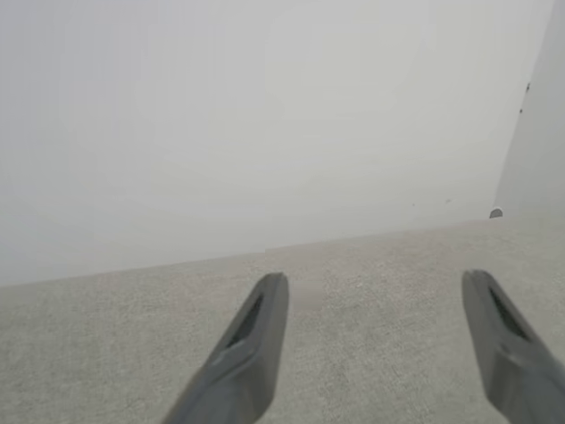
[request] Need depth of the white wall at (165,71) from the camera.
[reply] It's about 442 millimeters away.
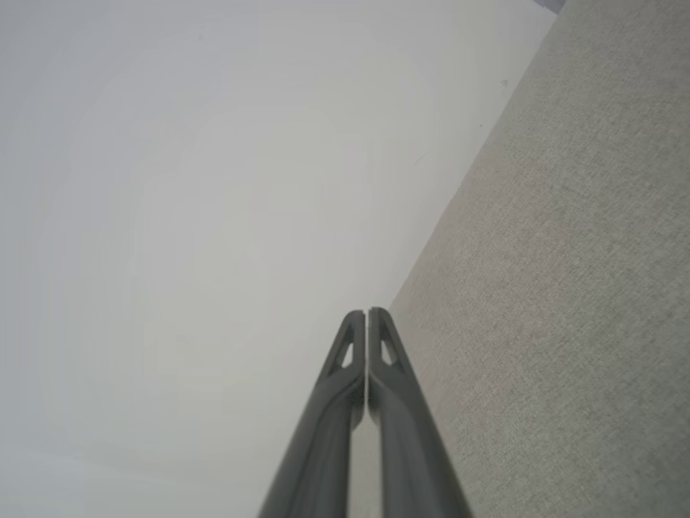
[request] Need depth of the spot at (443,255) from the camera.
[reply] It's about 362 millimeters away.
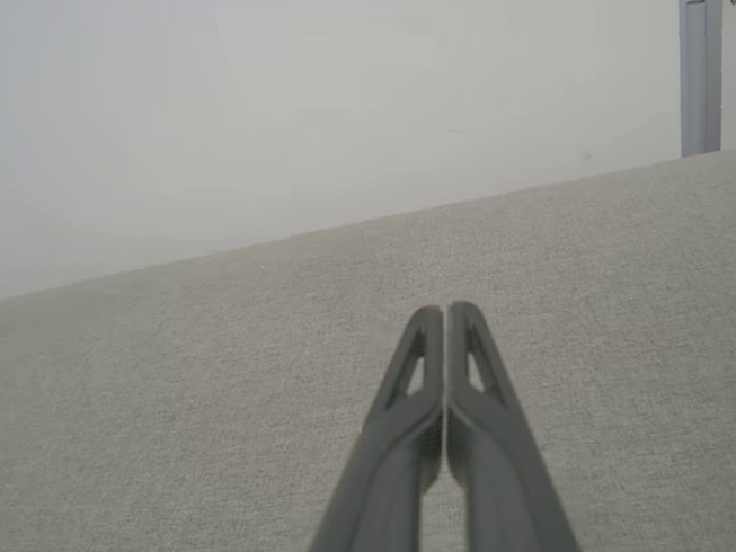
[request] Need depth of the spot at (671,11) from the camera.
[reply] It's about 528 millimeters away.
